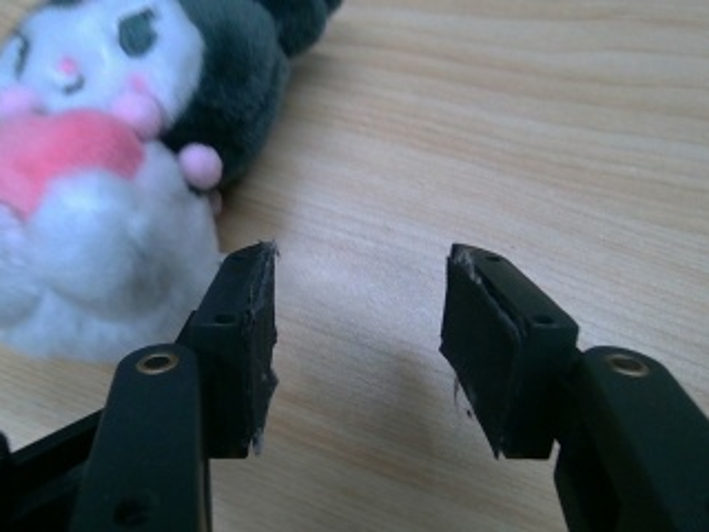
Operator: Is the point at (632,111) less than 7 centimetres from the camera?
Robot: No
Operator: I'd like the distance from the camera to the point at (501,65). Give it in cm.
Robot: 16.9 centimetres
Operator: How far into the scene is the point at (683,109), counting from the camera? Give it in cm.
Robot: 16.5 centimetres
